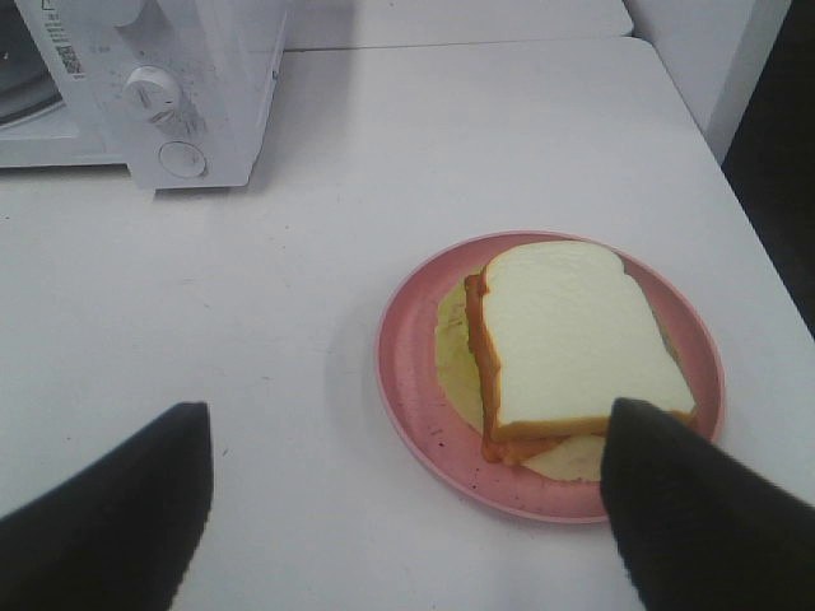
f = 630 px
- Work out how far the gripper fingertips are from the sandwich seen at 573,344. (in m) Just the number.
= 0.265
- Work out how far the gripper fingertips are from the pink plate seen at 415,383. (in m) Just the number.
= 0.287
